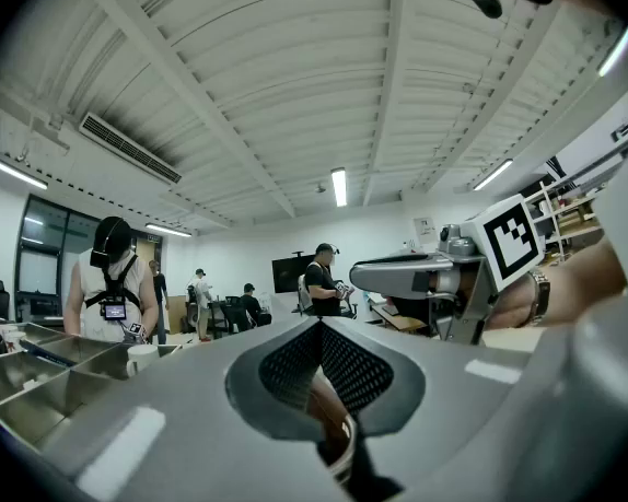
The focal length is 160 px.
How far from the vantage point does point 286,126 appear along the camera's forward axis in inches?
77.13

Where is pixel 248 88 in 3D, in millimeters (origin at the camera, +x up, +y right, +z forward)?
(1860, -766, 1298)

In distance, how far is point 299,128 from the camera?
203.2 cm

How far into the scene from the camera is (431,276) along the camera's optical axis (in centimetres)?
13.8

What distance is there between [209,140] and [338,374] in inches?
115.77

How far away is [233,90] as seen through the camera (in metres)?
1.27

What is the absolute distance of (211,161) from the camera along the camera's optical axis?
7.516 feet

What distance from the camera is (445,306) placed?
5.45 inches

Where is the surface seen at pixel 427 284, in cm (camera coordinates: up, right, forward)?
(-3.5, 10.9, 14.0)

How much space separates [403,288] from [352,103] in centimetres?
258.6

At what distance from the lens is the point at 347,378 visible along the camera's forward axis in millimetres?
84

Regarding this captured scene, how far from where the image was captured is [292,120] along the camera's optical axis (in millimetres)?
1884

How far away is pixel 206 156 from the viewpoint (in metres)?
2.17

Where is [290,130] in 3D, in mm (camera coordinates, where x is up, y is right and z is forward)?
(1768, -353, 2048)
